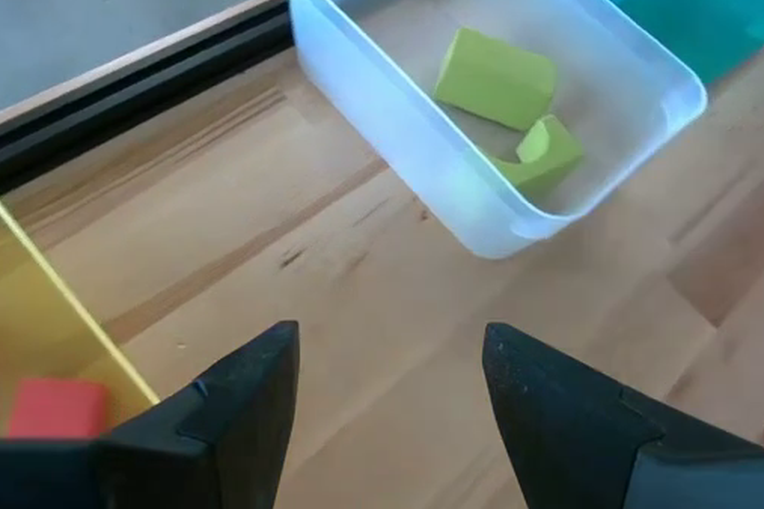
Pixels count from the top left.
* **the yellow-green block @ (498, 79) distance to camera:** 26.4 cm
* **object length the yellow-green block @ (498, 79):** 6.1 cm
